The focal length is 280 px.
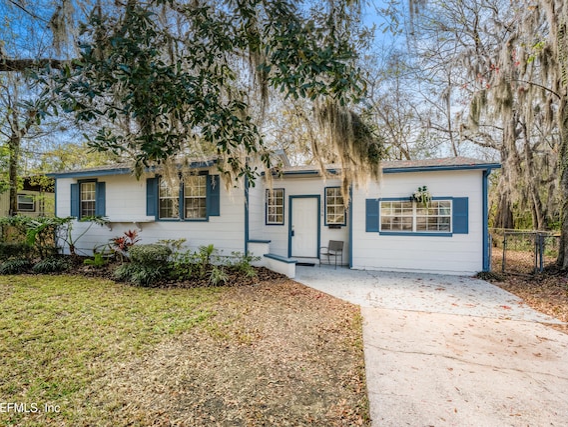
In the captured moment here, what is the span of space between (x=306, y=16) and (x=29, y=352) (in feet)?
16.0

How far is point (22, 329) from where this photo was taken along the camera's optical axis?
10.7 feet

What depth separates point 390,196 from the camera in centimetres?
727

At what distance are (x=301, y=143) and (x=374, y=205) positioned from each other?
8.29ft

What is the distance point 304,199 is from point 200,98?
18.5 ft

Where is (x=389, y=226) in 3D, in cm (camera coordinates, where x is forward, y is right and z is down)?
(732, 272, 34)

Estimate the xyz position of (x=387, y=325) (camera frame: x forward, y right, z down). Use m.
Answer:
(3.77, 1.38, 1.49)

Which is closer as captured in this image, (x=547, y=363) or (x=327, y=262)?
(x=547, y=363)

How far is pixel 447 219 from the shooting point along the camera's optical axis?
693cm

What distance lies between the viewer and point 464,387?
2.44 m

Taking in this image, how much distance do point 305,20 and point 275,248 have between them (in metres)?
6.24

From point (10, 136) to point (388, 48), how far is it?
45.7ft

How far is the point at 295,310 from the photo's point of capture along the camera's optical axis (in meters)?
4.28

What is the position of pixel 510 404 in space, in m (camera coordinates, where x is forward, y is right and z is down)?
(2.22, 1.74, 1.47)

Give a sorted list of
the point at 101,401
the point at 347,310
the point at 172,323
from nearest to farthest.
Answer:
the point at 101,401, the point at 172,323, the point at 347,310

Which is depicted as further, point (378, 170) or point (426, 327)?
point (378, 170)

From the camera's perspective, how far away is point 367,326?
371 centimetres

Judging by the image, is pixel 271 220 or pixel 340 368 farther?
pixel 271 220

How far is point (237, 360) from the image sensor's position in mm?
2759

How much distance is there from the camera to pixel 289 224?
8.19m

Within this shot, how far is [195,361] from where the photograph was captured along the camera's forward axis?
106 inches

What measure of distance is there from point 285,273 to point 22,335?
4551 mm

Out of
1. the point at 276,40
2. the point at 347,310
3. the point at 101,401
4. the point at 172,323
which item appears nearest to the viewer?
the point at 101,401
